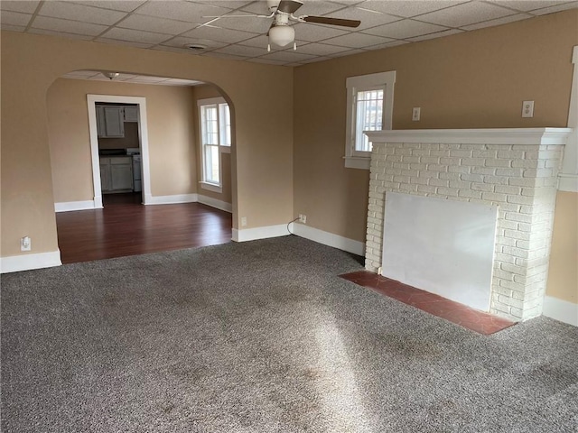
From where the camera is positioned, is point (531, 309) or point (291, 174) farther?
point (291, 174)

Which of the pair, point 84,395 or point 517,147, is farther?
point 517,147

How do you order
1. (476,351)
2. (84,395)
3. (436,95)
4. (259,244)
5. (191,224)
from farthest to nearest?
(191,224)
(259,244)
(436,95)
(476,351)
(84,395)

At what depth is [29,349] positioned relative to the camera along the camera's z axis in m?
2.88

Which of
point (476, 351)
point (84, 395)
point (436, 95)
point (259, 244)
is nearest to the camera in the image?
point (84, 395)

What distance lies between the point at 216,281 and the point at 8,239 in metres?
2.14

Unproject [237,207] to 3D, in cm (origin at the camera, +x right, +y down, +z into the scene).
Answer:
(-68, -11, 579)

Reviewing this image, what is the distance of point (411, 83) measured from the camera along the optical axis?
4.36 metres

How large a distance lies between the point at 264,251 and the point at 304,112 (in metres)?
1.99

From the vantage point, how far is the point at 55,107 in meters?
7.52

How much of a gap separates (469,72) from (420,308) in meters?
2.11

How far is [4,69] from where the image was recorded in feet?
13.4

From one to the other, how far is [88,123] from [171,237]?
3348mm

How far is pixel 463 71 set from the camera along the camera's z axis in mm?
3871

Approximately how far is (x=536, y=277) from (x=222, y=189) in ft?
18.8

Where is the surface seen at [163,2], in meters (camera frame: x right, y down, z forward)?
(-0.89, -1.53, 3.10)

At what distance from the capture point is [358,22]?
2863mm

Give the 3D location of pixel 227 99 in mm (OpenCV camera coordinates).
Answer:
(-800, -1513, 5598)

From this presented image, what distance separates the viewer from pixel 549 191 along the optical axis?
3283mm

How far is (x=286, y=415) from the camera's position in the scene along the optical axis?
2244 millimetres

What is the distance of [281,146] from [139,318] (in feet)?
11.1

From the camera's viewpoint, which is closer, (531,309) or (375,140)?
(531,309)

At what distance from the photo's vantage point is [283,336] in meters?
3.10
